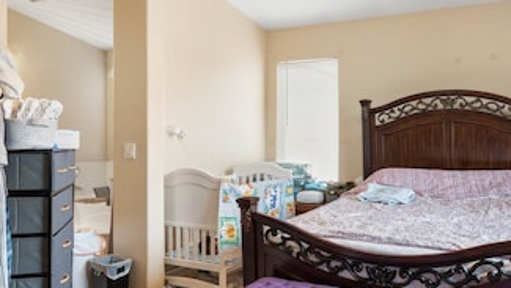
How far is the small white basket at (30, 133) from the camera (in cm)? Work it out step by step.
Endpoints: (4, 131), (57, 131)
True span ~ 23.6 cm
Apparent span = 57 - 4 = 53 px
Focal length ~ 430 px
Depth = focal length * true span / apparent span = 430 * 23.6 / 53 = 191.5 cm
